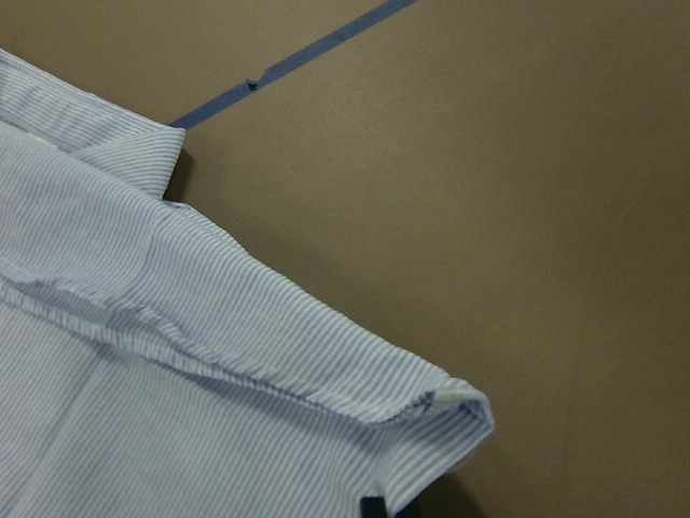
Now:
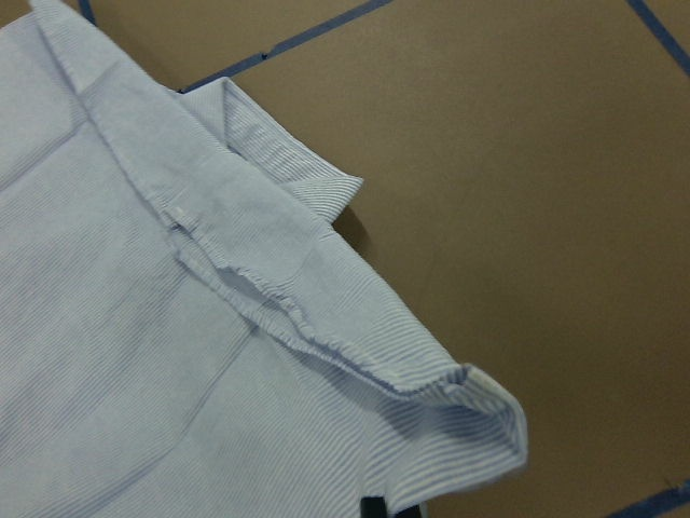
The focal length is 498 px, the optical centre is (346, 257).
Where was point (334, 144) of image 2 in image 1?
[379, 206]
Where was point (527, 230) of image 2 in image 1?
out of view
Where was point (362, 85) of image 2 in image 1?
[406, 116]
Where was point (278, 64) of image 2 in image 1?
[276, 96]
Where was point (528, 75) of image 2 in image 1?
[648, 80]
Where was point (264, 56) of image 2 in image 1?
[253, 86]
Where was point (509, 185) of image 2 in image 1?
[663, 246]
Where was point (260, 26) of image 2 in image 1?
[242, 47]
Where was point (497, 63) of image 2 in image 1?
[598, 67]
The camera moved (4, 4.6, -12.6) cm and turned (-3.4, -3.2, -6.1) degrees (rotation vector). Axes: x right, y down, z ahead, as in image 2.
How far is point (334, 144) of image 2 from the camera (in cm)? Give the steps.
In image 1: (379, 206)
Lens distortion: small
Without the rotation = (379, 206) rotated by (3.4, 3.2, 6.1) degrees = (414, 181)
Parallax in x = 414 − 334 = 80 px
Pixels from centre = 414 − 346 = 68 px
Depth = (focal length × move right − pixels from centre × move ahead) / parallax = (498 × 4 − 68 × (-12.6)) / 80 = (1992 − (-856.8)) / 80 = 2848.8 / 80 = 35.6 cm
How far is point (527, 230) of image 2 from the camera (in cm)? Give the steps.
In image 1: out of view, so can't triangulate
Depth by eye ≈ 32.2 cm
